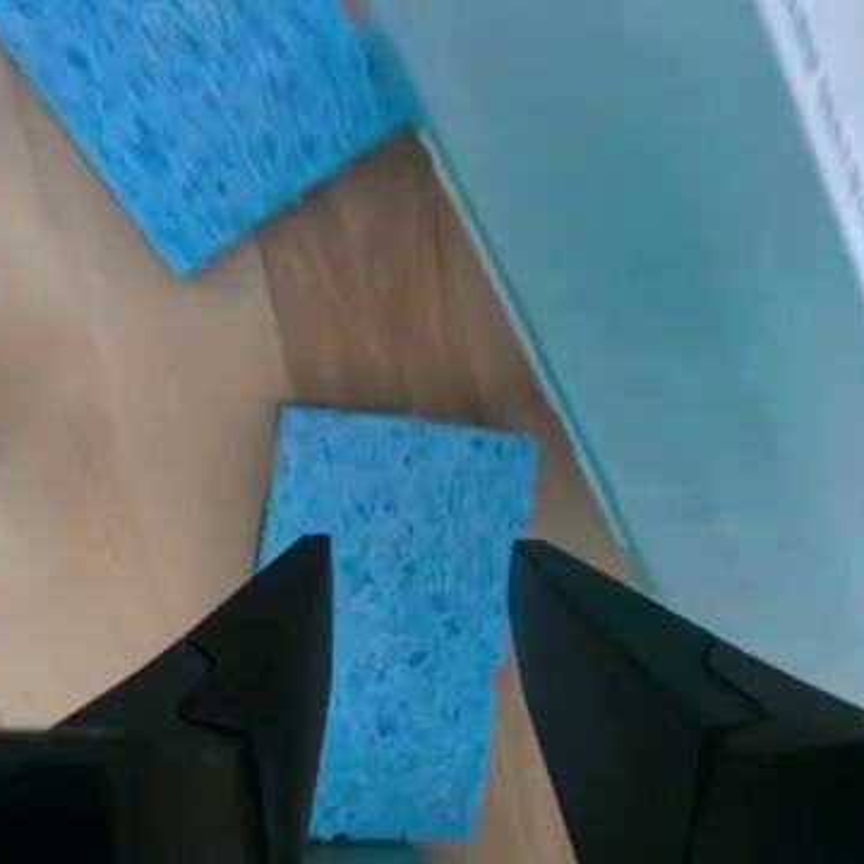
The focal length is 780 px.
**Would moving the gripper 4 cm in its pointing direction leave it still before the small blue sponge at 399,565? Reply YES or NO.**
YES

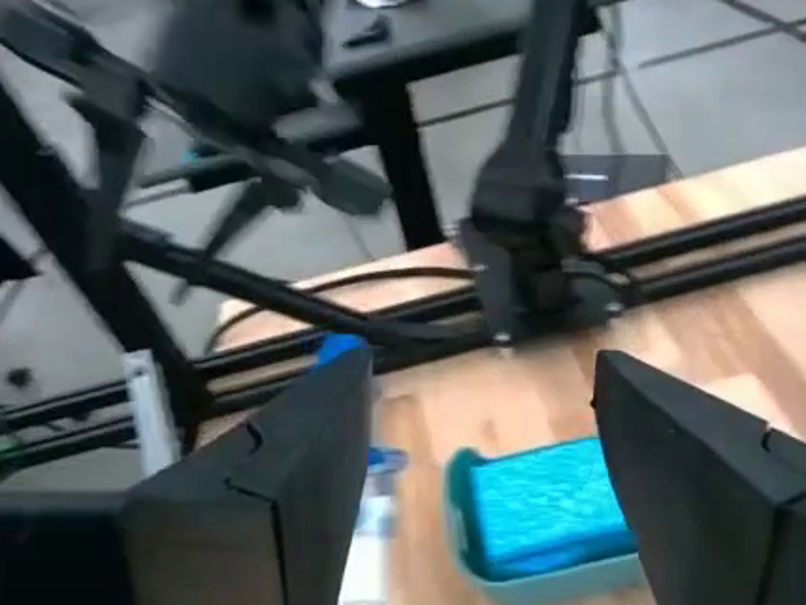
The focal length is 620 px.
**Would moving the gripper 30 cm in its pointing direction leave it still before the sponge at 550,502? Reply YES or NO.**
NO

